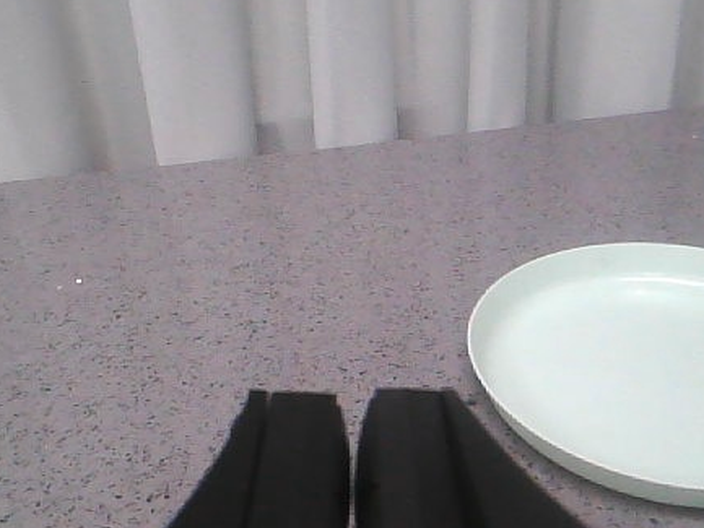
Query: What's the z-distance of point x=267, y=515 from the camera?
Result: 85 millimeters
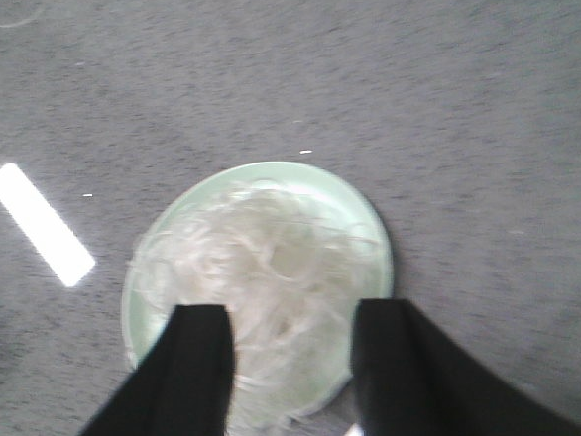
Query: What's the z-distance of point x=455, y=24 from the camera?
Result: 408 millimeters
